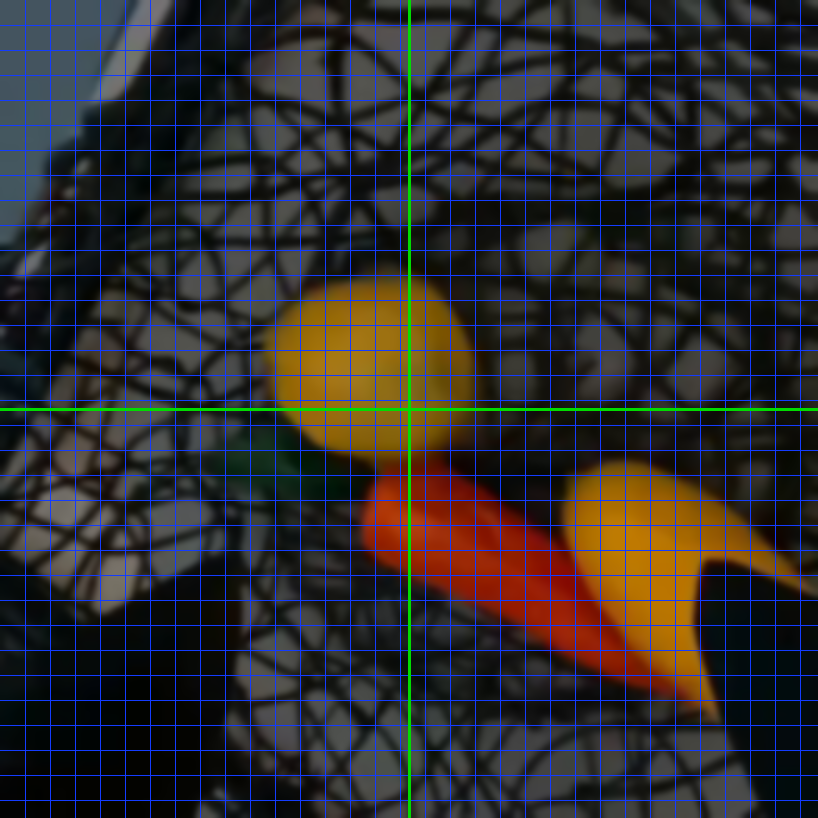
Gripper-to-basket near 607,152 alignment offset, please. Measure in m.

0.054 metres right, then 0.060 metres up.

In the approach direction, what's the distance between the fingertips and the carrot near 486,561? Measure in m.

About 0.154 metres.

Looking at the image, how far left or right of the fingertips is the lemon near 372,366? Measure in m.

0.022 metres left.

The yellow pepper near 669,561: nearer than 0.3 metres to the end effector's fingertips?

Yes.

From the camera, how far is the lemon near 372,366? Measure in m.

About 0.248 metres.

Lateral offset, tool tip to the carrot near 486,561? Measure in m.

0.015 metres right.

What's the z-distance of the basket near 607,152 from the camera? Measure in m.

About 0.266 metres.

